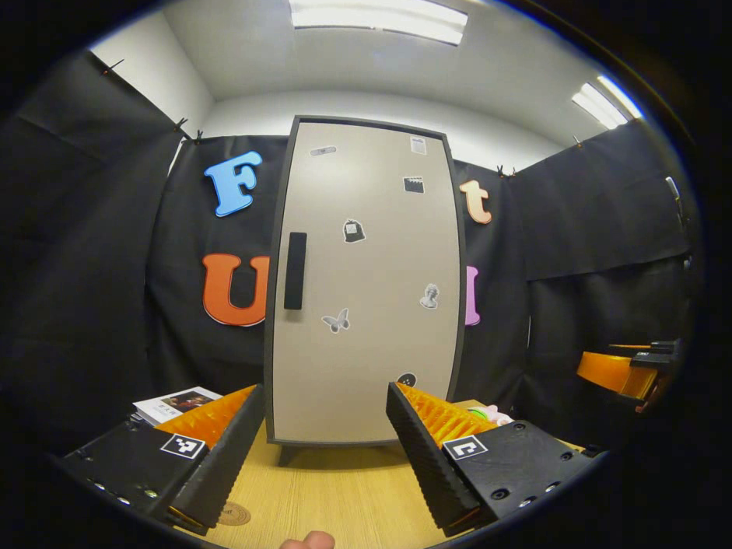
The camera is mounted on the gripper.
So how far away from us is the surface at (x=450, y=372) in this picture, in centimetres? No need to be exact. Roughly 44 centimetres.
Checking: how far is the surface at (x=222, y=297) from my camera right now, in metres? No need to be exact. Roughly 0.75 metres from the viewpoint.
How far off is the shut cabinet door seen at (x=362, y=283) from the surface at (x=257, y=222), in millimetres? ~637 millimetres
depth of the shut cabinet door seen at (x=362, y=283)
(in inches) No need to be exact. The depth is 17 inches.
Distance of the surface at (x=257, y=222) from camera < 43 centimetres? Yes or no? No.
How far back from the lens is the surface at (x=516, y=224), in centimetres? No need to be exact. It's 106 centimetres away.
